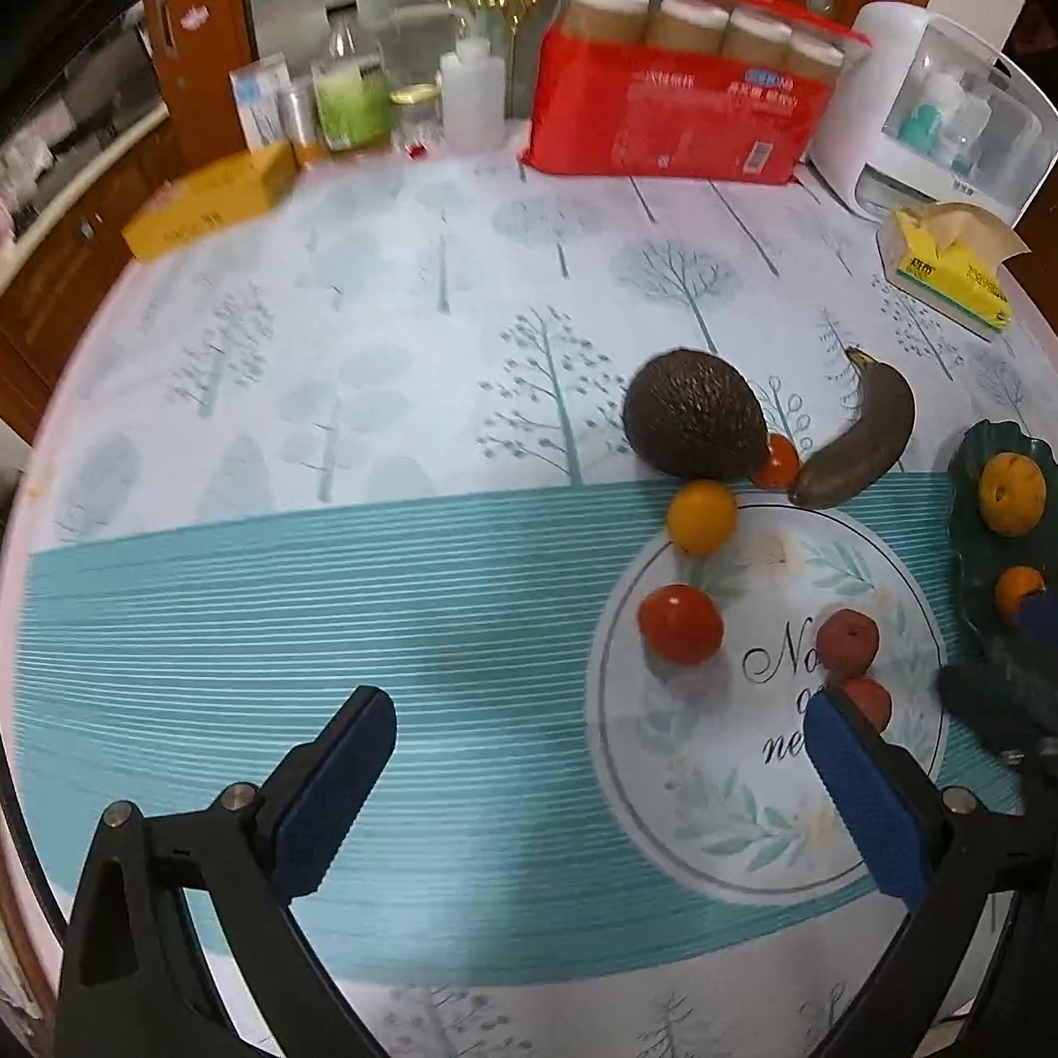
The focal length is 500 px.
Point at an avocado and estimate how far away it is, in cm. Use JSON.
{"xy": [694, 417], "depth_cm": 20.0}
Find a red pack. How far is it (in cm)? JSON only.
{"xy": [726, 130], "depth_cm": 31.8}
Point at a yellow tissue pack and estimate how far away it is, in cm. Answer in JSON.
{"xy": [943, 255], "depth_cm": 31.0}
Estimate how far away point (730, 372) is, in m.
0.205
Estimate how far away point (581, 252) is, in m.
0.310
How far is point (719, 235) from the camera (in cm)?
34.1
